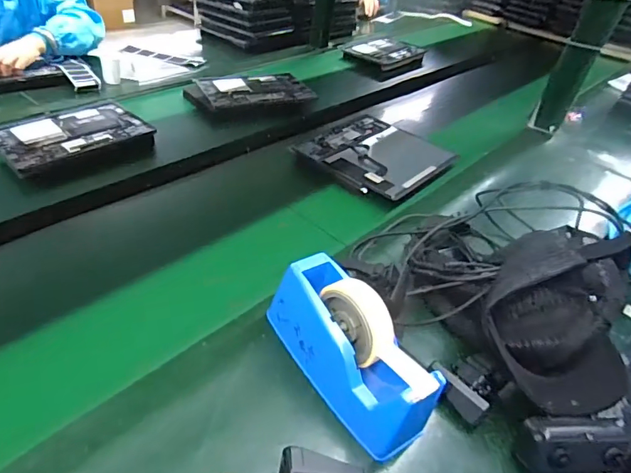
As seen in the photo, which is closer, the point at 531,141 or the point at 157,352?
the point at 157,352

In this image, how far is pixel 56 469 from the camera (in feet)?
1.224

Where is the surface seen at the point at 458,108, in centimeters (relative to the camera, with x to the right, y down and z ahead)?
(69.9, -63.8, 234.8)

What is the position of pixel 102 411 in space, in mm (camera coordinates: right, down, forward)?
(-210, 172, 421)

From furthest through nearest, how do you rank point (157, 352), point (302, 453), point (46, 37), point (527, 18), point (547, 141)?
point (527, 18) > point (547, 141) > point (46, 37) > point (157, 352) > point (302, 453)

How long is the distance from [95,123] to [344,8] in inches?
44.26

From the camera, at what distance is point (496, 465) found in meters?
0.477

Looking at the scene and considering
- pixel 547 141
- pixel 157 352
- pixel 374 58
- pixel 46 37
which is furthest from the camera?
pixel 374 58

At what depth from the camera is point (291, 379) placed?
1.614 ft

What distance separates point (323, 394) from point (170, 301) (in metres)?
0.277

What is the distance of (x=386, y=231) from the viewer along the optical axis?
71.5cm

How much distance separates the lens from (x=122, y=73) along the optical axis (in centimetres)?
101.0

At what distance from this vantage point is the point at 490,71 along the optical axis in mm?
2235

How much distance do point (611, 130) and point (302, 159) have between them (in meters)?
1.025

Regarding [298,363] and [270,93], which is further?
[270,93]

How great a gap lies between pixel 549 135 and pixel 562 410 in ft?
2.621

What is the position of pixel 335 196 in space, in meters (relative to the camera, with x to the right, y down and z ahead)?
(0.031, -0.068, 0.783)

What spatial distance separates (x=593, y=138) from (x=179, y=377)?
4.785ft

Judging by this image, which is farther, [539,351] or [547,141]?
[547,141]

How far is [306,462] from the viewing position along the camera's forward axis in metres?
0.382

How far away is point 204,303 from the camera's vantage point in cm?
65.0

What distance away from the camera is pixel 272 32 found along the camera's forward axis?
1332 mm

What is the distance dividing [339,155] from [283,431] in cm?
53.0
